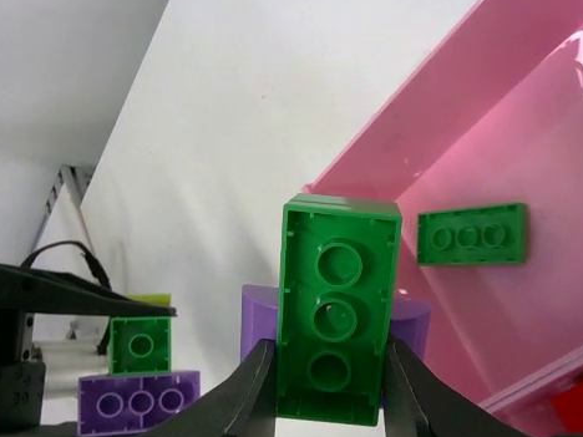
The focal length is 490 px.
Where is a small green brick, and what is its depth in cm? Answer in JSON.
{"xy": [138, 340], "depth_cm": 27.5}
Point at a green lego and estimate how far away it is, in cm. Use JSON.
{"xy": [340, 242], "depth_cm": 12.7}
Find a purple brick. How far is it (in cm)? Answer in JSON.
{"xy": [116, 404], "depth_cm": 26.6}
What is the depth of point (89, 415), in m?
0.261
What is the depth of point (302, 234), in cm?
13.1
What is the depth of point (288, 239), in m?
0.130
